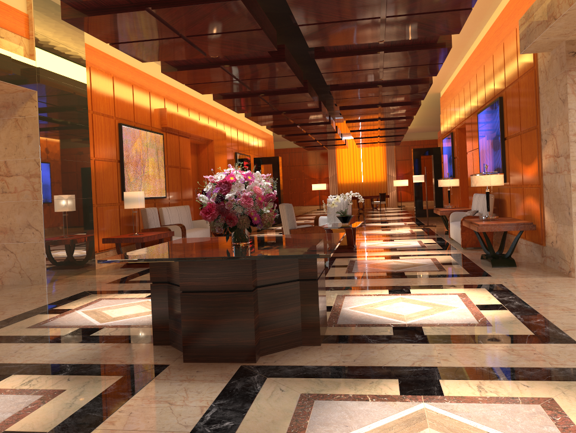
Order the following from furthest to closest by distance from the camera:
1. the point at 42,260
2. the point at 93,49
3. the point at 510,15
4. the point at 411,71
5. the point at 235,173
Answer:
1. the point at 411,71
2. the point at 93,49
3. the point at 510,15
4. the point at 42,260
5. the point at 235,173

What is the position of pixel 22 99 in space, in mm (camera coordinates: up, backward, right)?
(1663, -7473, -3783)

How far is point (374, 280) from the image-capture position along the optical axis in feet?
21.5

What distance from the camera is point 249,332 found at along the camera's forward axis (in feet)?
11.9

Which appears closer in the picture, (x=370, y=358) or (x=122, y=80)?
(x=370, y=358)

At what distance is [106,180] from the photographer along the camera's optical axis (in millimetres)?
9367

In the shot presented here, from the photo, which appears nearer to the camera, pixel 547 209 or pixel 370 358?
pixel 370 358

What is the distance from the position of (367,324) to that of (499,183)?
13.0ft

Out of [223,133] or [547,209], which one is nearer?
[547,209]

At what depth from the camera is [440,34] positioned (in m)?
7.41

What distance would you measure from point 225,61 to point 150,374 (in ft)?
20.9

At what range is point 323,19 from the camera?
21.3ft

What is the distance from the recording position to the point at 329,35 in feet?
23.6

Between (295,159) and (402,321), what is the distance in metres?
27.2

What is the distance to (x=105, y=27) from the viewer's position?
6.42 meters

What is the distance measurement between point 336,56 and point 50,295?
547 cm

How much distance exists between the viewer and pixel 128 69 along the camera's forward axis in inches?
409

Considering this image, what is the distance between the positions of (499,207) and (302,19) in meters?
5.26

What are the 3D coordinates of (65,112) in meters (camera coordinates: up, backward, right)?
(1.61, -8.10, -3.44)

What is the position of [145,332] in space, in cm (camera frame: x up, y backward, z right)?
(-99, -458, -123)

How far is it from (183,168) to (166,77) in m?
2.25

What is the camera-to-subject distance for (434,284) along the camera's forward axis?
614 cm

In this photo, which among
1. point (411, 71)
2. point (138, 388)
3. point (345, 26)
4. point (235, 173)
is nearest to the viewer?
point (138, 388)
